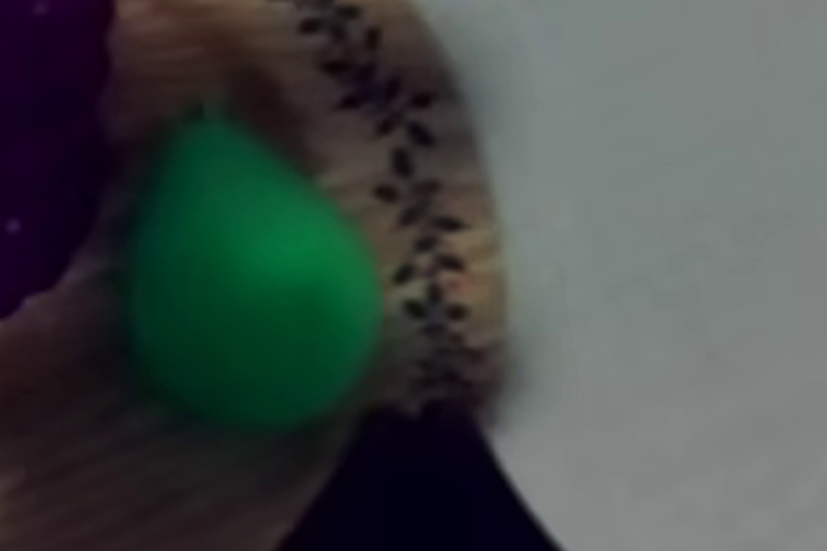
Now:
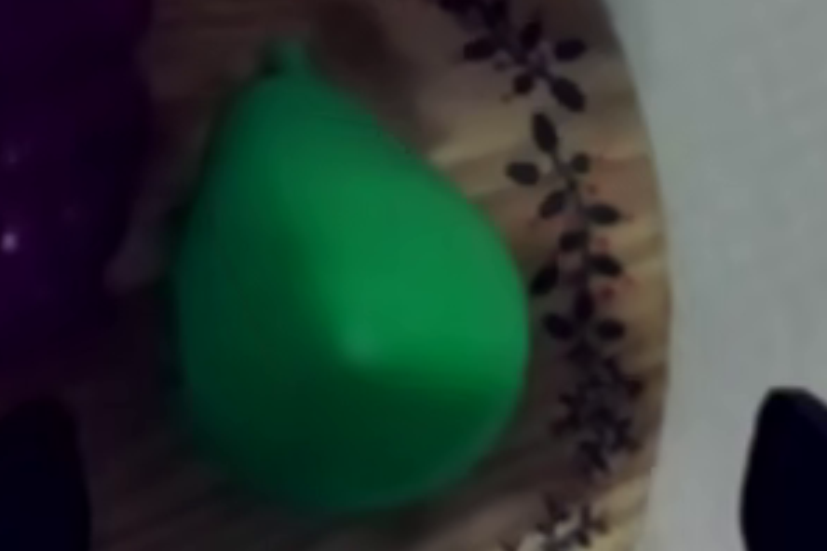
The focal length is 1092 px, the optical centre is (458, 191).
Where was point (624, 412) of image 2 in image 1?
[467, 375]
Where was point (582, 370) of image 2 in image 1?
[434, 342]
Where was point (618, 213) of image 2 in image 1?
[461, 224]
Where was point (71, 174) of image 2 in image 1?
[52, 181]
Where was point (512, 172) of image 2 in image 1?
[377, 192]
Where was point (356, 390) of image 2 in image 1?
[246, 329]
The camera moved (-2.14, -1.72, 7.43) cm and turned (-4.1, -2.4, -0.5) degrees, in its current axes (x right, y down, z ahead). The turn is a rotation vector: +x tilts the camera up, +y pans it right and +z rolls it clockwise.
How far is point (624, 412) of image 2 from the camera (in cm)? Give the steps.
Match in image 1: (467, 375)
Lens distortion: small
Corrected for the turn = (467, 375) rotated by (4.1, 2.4, 0.5) degrees = (511, 296)
Parallax in y = 296 − 412 = -116 px
Pixels from centre = 296 − 191 = 105 px
Depth = (focal length × move down − pixels from centre × move ahead) / parallax = (1092 × (-1.72) − 105 × 7.43) / (-116) = (-1878.24 − 780.15) / (-116) = -2658.39 / (-116) = 22.9 cm
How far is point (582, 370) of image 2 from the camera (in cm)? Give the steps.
Match in image 1: (434, 342)
Lens distortion: small
Corrected for the turn = (434, 342) rotated by (4.1, 2.4, 0.5) degrees = (479, 263)
Parallax in y = 263 − 370 = -107 px
Pixels from centre = 263 − 191 = 72 px
Depth = (focal length × move down − pixels from centre × move ahead) / parallax = (1092 × (-1.72) − 72 × 7.43) / (-107) = (-1878.24 − 534.96) / (-107) = -2413.2 / (-107) = 22.6 cm
